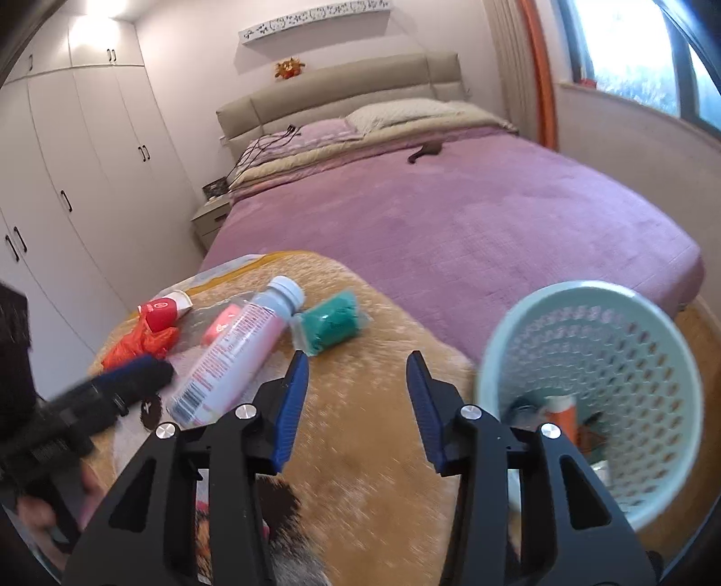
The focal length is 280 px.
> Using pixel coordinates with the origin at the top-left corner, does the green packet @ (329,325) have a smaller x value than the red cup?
no
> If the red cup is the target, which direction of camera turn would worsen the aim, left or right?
right
